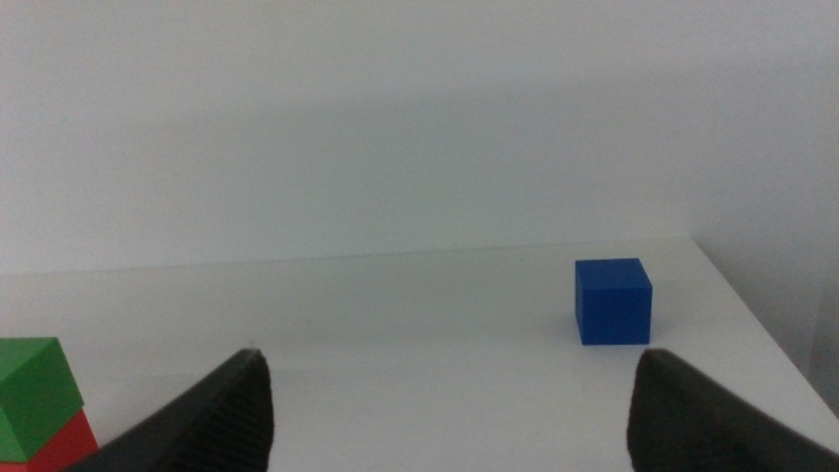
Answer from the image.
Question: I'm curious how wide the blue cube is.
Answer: 0.053 m

